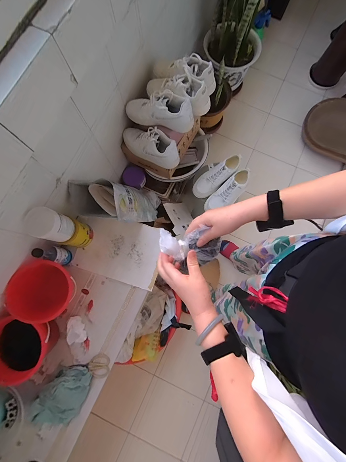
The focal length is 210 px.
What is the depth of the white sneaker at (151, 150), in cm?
88.9
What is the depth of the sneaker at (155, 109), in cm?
80.7
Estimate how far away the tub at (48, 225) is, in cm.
64.4
